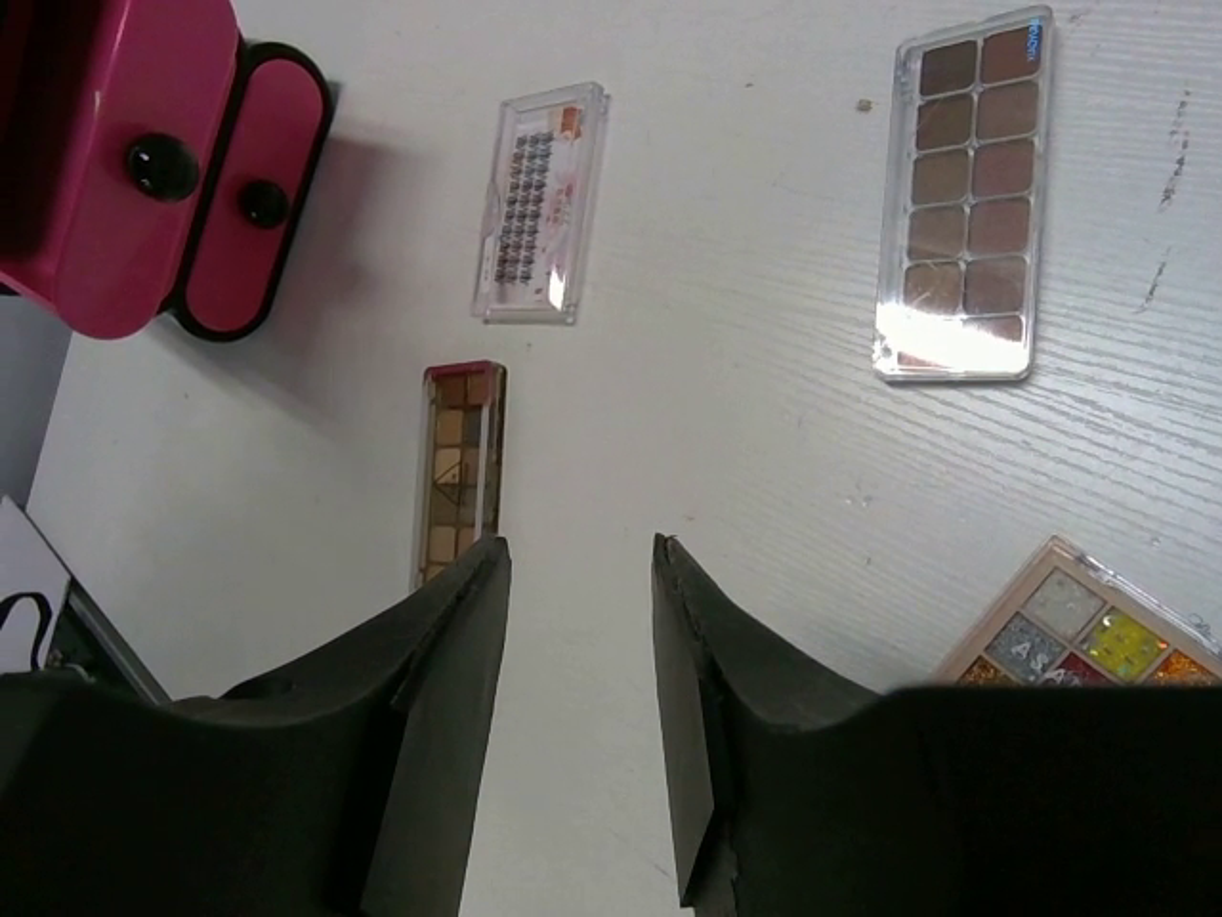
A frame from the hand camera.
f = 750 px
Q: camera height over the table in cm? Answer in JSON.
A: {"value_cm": 28.8}
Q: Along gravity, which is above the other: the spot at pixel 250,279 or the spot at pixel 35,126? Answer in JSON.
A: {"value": "spot at pixel 35,126"}
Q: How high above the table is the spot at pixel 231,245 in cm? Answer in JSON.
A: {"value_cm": 4.2}
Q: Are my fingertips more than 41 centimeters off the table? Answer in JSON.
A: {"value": false}
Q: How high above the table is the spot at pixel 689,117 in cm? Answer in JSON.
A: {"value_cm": 0.0}
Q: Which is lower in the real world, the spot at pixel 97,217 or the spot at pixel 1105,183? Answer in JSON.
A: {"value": "spot at pixel 1105,183"}
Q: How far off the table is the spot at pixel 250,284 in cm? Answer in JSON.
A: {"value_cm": 2.1}
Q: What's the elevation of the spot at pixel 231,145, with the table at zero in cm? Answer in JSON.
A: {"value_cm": 6.0}
